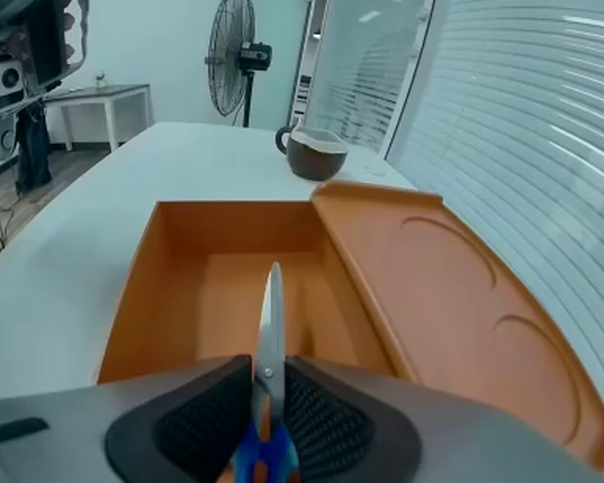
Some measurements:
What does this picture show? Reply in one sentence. A gripper holds a pair of scissors upright in front of an open orange box on a white table, with a mug behind it and a fan in the background.
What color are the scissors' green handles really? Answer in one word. Blue
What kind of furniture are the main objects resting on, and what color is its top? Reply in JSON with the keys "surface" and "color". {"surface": "table", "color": "white"}
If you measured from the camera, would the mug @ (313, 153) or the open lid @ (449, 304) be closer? The open lid sits closer.
